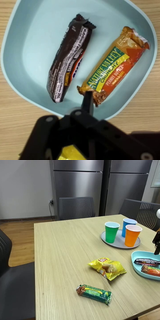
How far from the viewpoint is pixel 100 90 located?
22.9cm

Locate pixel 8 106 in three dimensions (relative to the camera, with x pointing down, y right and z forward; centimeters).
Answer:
(4.4, -11.5, 29.2)

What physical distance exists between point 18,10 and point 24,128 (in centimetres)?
19.4

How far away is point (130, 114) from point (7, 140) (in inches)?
8.99

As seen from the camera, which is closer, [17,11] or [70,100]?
[17,11]

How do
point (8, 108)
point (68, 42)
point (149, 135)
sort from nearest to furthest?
point (149, 135)
point (68, 42)
point (8, 108)

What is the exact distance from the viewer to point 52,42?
0.798 feet

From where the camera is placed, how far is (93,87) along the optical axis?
23.0 cm

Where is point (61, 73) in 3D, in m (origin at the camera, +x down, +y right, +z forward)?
(-0.008, -0.024, 0.224)

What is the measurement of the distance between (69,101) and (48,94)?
0.034 metres

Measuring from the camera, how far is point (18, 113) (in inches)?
11.64

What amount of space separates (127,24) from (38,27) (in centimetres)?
12.3

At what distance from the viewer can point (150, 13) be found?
0.210 meters

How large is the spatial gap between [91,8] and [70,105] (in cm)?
14.9

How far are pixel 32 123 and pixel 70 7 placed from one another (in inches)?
7.91

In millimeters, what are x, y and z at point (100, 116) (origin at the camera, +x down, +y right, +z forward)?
(57, 32, 252)

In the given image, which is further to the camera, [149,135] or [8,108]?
[8,108]

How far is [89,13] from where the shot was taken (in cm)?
22.2

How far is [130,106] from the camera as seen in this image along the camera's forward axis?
0.267 meters

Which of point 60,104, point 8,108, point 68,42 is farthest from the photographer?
point 8,108

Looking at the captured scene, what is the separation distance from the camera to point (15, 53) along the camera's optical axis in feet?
0.815

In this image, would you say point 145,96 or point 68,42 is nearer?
point 68,42

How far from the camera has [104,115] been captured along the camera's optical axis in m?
0.249
